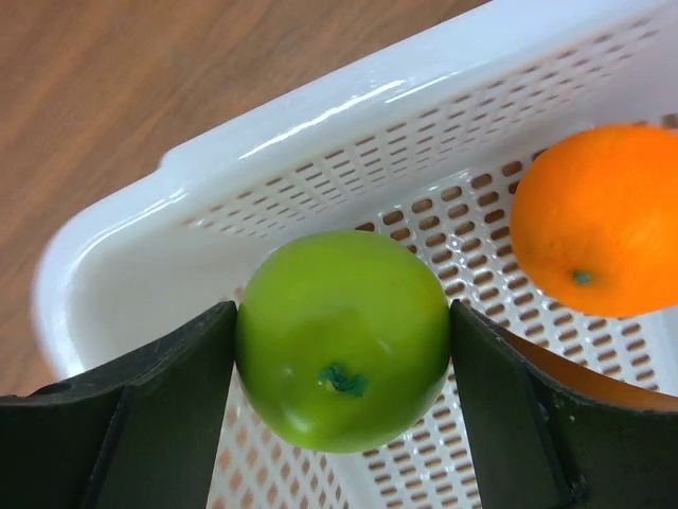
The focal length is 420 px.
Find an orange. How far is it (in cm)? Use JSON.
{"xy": [599, 217], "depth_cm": 14.3}
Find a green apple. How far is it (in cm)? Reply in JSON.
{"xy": [339, 318], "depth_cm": 11.8}
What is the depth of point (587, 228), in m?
0.14
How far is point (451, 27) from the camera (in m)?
0.11
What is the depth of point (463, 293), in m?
0.22
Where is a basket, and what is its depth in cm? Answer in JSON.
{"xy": [350, 97], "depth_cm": 11.1}
